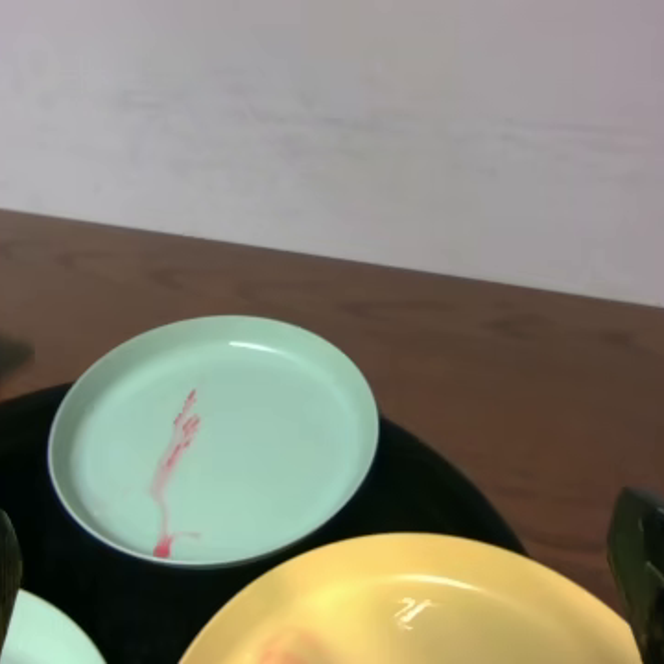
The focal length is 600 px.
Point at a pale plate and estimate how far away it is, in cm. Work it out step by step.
Location: (216, 426)
Opposite edges: (50, 473), (374, 408)
Span in pixels = √((374 − 50)² + (473 − 408)²) = 330 px
Physical span ≈ 17.9 cm
Distance from the camera = focal length × physical span / span in pixels = 600 × 17.9 / 330 = 32.5 cm
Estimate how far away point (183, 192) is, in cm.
64.2
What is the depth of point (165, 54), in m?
0.58
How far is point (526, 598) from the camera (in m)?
0.26
